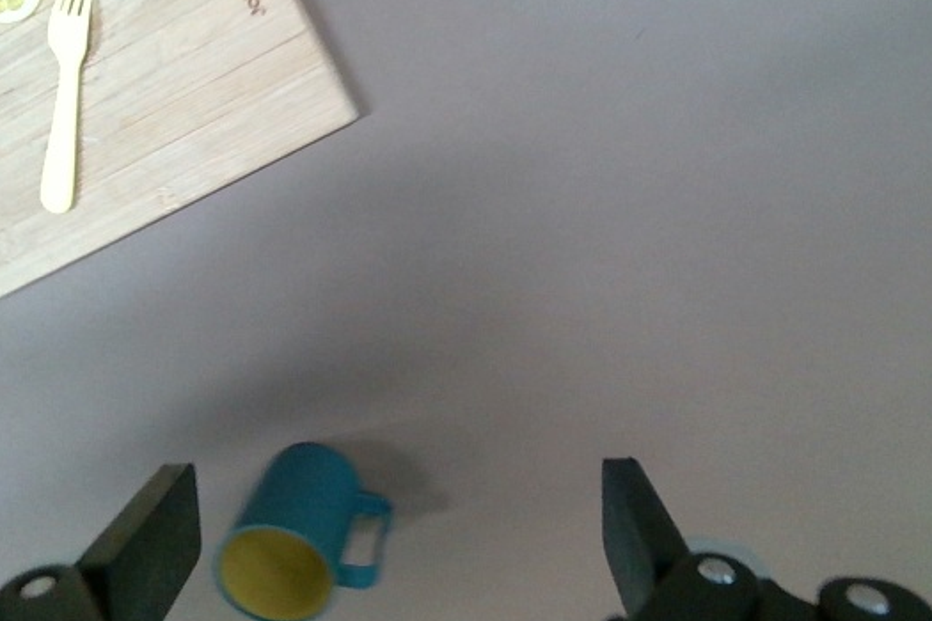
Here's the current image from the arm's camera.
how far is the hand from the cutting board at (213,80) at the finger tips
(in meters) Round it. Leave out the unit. 0.35
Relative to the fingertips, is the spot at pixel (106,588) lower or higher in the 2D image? Lower
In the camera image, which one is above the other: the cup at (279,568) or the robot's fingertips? The robot's fingertips
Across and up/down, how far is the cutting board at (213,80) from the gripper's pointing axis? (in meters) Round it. left: 0.14, up: 0.11
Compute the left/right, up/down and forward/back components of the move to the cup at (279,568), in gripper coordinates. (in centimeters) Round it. left: 10, down: 22, forward: 29
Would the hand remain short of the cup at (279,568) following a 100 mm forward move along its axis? Yes
